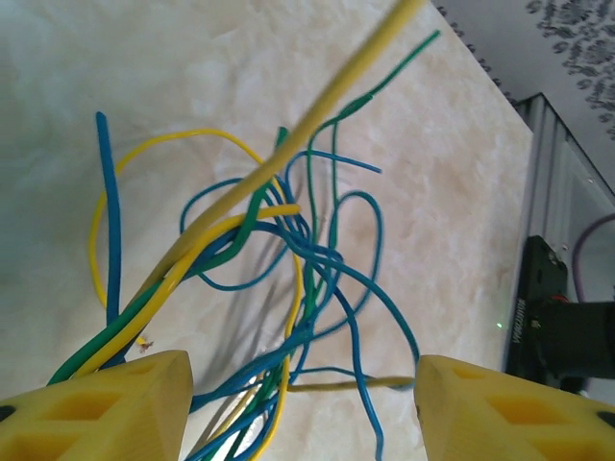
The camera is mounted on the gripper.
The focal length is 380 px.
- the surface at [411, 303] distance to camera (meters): 0.268
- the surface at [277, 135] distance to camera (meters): 0.232
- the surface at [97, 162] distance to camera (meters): 0.171
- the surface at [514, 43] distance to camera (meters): 0.441
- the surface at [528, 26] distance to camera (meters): 0.422
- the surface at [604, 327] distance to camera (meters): 0.288
